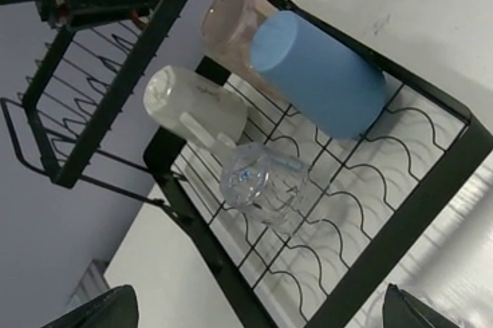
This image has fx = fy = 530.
is the blue tumbler down or up from the dish rack at (x=295, y=285) in the frame
A: up
B: down
Answer: A
Is the blue tumbler currently left of the gripper?
A: No
B: Yes
Answer: A
So in this frame, is the gripper off to the left or the right of the dish rack at (x=295, y=285)?
A: left
B: right
Answer: A
